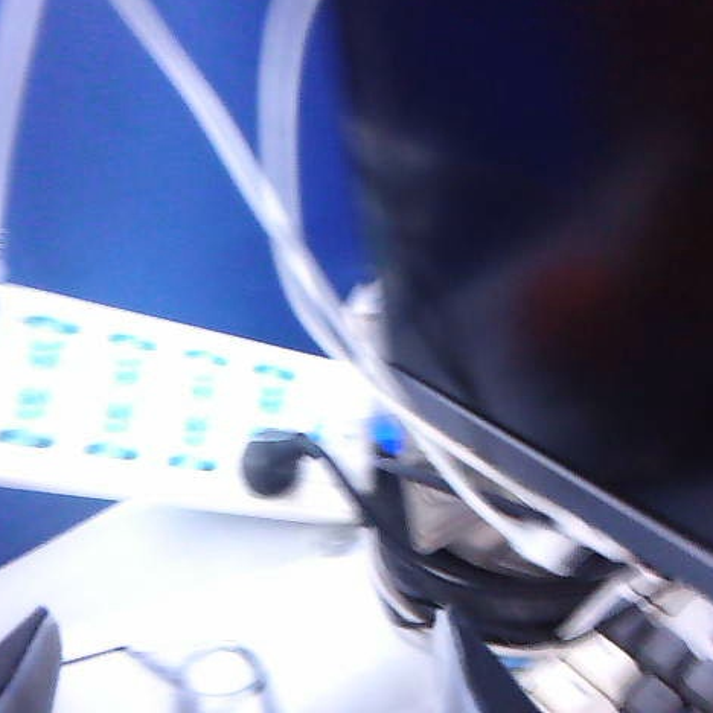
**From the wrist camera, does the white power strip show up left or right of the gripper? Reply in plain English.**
The white power strip? left.

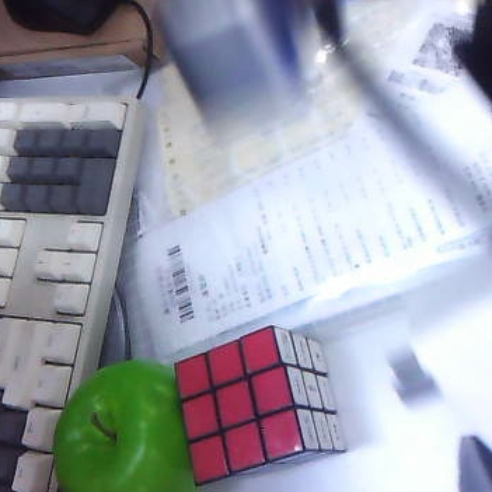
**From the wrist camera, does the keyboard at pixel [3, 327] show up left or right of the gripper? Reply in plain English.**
The keyboard? left.

